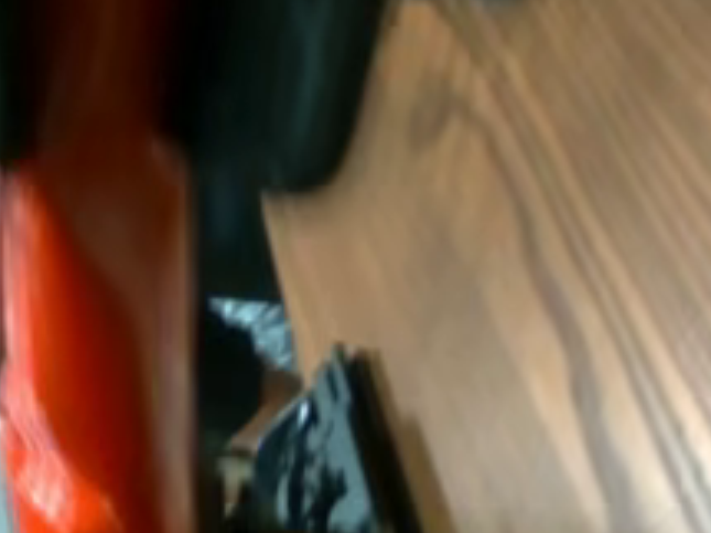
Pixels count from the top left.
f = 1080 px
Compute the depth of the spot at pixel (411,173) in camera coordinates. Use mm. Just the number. 589
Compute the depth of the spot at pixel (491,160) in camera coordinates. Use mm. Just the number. 520
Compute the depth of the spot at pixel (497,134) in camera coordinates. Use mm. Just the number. 520
